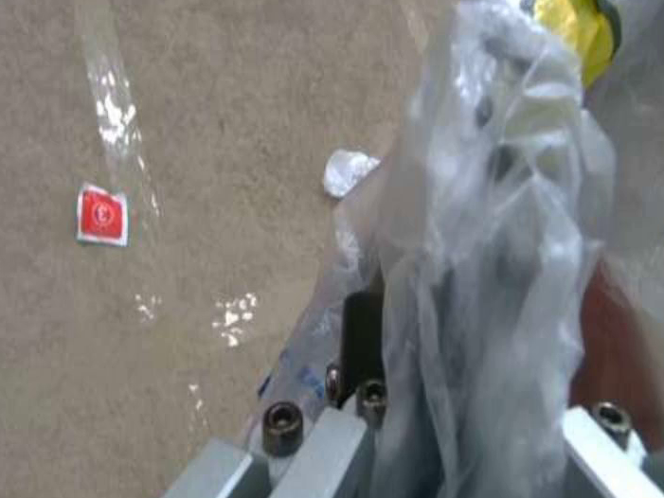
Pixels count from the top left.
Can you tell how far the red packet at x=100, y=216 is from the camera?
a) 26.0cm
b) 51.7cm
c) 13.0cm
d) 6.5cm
b
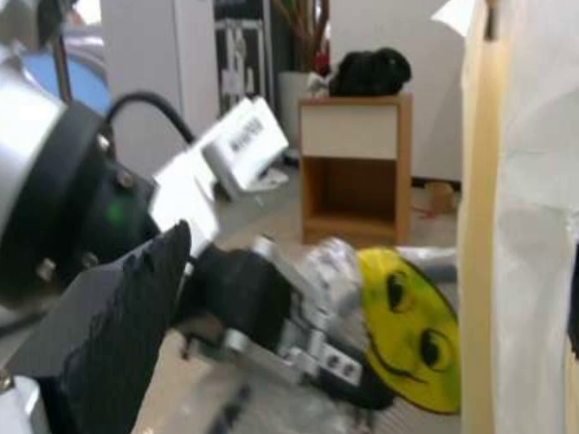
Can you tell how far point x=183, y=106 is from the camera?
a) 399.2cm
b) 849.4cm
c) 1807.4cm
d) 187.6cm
d
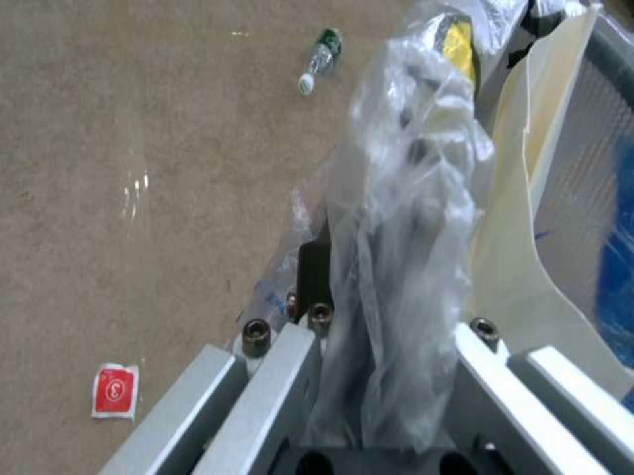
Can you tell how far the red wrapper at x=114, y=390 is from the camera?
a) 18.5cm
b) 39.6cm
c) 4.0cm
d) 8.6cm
b
